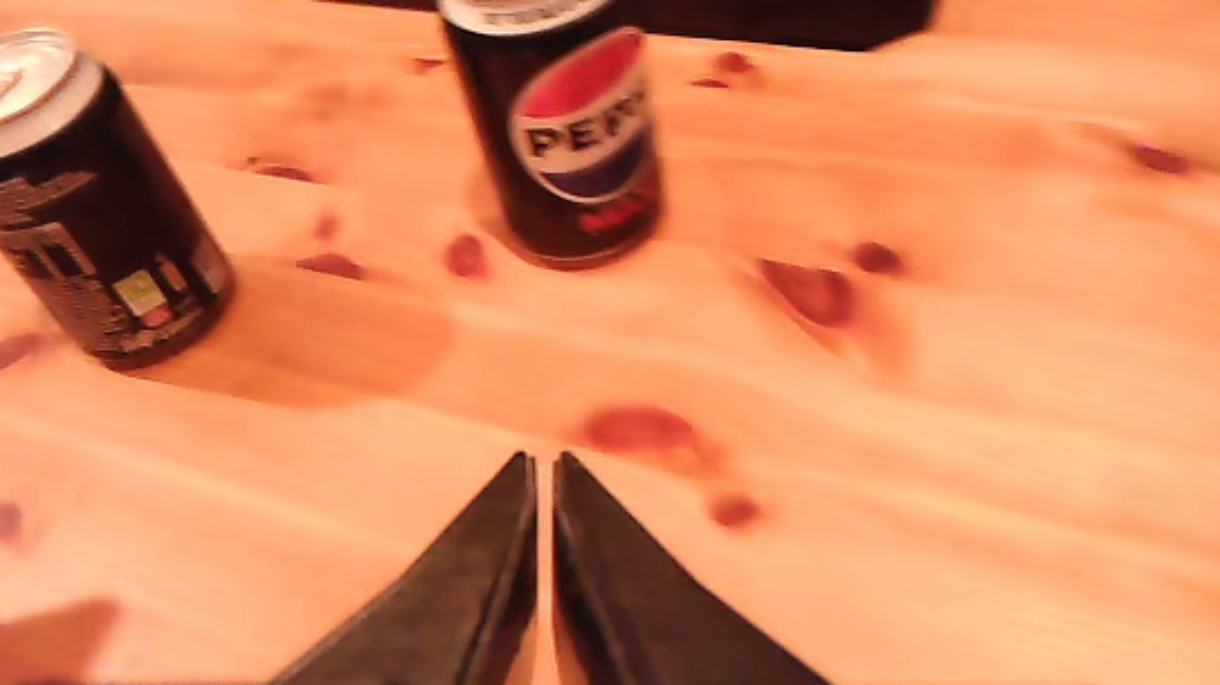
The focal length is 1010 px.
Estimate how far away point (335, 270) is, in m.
0.404
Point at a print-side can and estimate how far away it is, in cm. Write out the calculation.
Pixel: (75, 198)
Edges: (5, 256), (152, 137)
Span in the image = sqrt((152 - 5)^2 + (256 - 137)^2) = 189 px
Actual span: about 6.3 cm
Distance = focal length * actual span / span in the image = 1010 * 6.3 / 189 = 33.7 cm
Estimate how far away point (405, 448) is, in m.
0.336
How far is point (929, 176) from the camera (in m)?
0.371
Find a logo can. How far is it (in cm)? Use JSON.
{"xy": [556, 88], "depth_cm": 31.6}
